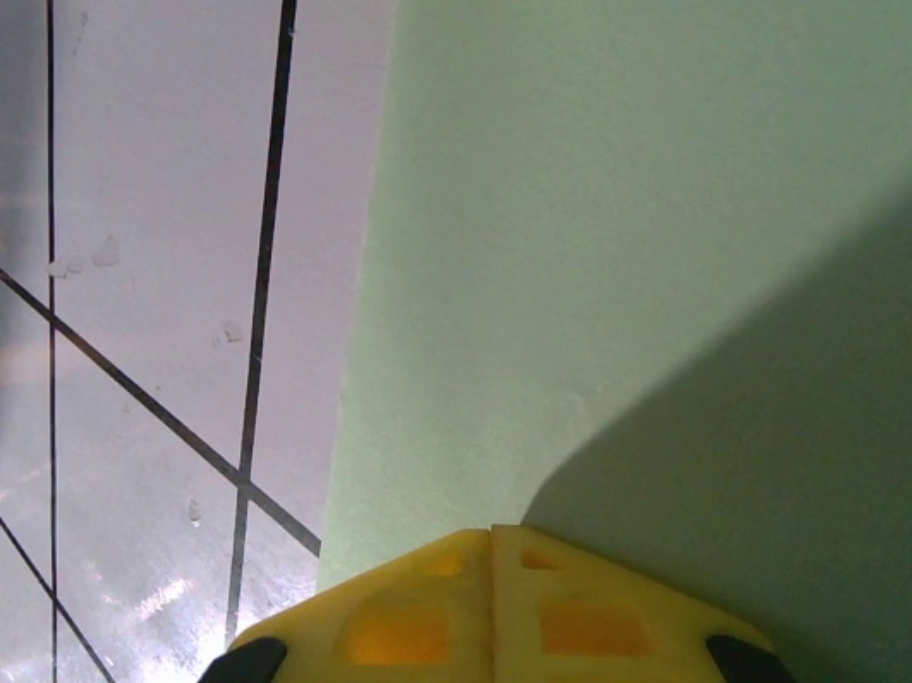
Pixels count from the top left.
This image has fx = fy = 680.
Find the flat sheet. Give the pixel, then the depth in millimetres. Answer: (615, 155), 76 millimetres
